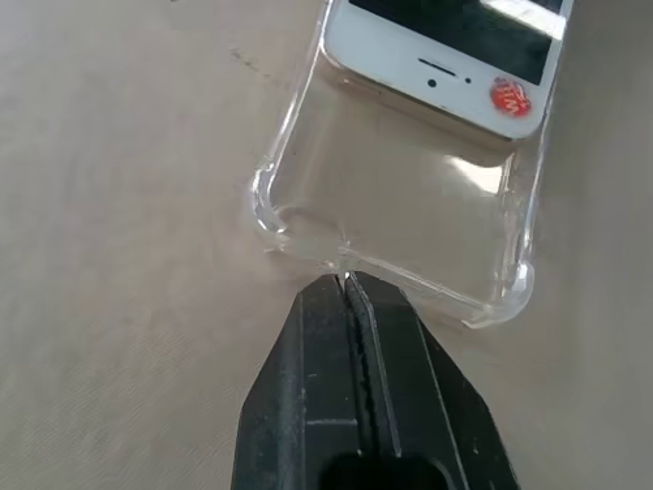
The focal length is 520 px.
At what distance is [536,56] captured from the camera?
13.1 cm

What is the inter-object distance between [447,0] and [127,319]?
0.354 feet

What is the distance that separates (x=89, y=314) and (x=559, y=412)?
3.91 inches

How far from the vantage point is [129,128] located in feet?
0.364

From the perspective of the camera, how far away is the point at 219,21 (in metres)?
0.126

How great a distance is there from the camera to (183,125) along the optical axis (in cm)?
11.4

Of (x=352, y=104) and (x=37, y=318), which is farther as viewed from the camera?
(x=352, y=104)

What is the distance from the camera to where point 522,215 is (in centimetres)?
12.6

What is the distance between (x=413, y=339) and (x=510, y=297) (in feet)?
0.186

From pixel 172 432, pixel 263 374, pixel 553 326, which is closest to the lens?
pixel 263 374

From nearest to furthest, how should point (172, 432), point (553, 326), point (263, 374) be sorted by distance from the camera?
point (263, 374)
point (172, 432)
point (553, 326)

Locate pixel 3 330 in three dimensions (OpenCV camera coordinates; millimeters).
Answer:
(-60, 16, 91)

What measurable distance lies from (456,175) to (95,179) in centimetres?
8.3

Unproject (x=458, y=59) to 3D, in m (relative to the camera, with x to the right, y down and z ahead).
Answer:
(0.031, -0.045, 0.126)

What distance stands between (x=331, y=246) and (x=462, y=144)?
0.044 metres

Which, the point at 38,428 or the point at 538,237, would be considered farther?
the point at 538,237

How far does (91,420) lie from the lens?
89 millimetres

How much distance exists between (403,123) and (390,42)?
1.9cm

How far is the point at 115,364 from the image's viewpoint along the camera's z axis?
0.094m

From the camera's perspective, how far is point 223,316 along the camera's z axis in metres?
0.102

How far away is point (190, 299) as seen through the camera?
4.01 inches

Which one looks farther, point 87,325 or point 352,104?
point 352,104

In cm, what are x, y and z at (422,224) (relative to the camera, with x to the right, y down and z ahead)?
(2.2, -0.5, 12.1)
